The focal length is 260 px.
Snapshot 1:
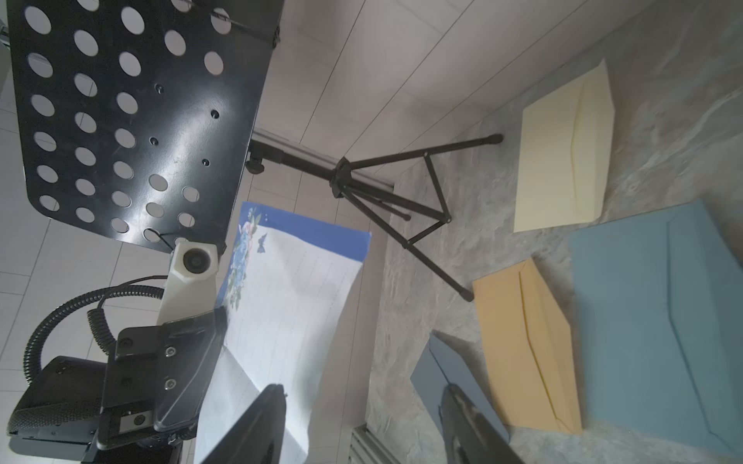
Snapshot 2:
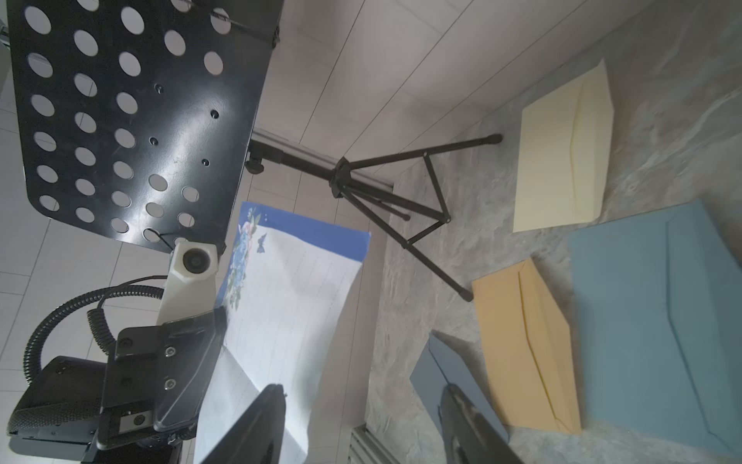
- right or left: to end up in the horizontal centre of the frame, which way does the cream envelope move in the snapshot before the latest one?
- Left
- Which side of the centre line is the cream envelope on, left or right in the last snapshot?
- Right
